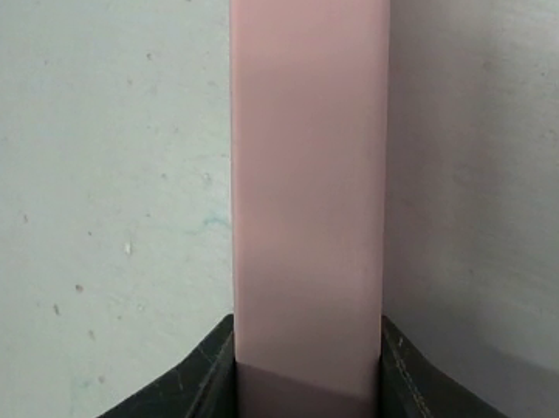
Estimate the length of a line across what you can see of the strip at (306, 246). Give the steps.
True size ~ 2.6 cm
Endpoints: (236, 246), (381, 246)
Size in pixels = 381 - 236 = 145 px
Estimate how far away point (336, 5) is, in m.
0.098
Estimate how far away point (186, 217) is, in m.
0.176
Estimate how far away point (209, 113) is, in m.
0.166
